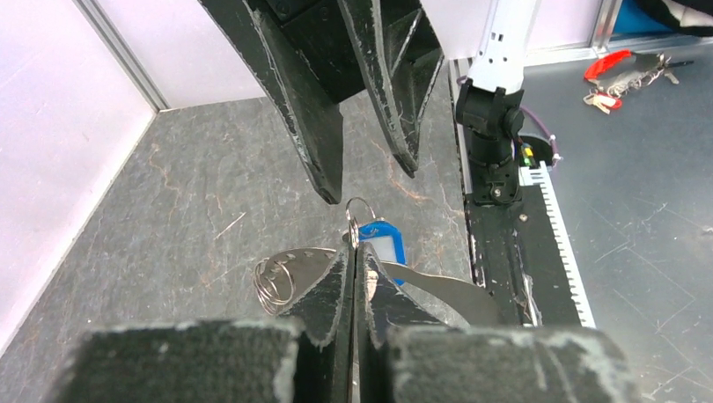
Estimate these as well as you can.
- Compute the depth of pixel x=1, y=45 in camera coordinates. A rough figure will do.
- That's 0.64 m.
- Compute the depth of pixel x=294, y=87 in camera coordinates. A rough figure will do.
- That's 0.16 m.
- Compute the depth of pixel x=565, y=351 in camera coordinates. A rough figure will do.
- That's 0.03 m.
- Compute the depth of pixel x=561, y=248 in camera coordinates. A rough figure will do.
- That's 0.50 m.
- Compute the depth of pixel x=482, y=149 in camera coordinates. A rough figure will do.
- That's 0.58 m.
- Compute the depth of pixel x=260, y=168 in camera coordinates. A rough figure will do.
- That's 0.73 m.
